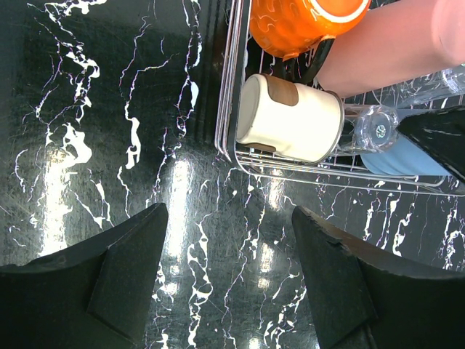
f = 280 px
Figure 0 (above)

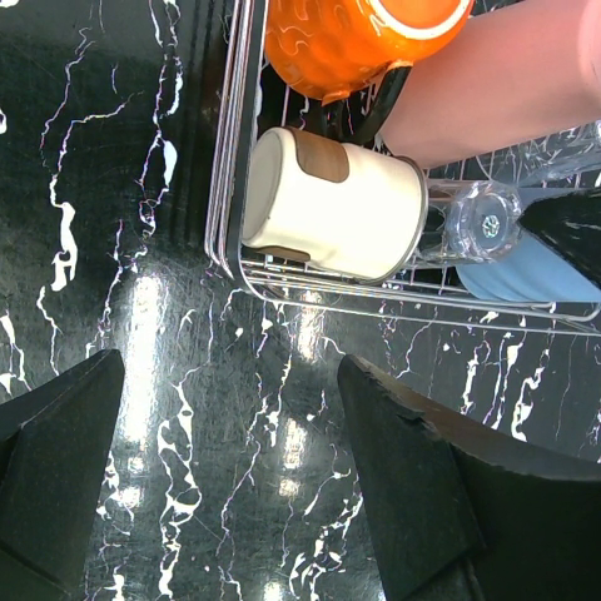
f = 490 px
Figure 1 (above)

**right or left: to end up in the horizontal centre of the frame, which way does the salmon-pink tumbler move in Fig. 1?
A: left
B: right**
A

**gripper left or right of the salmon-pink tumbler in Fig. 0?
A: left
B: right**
A

